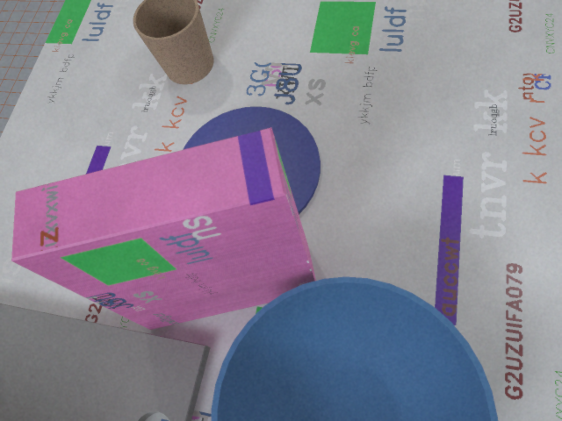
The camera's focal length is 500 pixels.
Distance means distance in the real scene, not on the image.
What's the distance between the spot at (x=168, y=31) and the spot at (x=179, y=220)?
about 247 mm

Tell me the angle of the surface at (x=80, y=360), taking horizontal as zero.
about 0 degrees

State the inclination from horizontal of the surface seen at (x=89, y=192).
about 0 degrees

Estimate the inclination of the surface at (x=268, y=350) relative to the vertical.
about 31 degrees

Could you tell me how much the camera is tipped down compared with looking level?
about 64 degrees

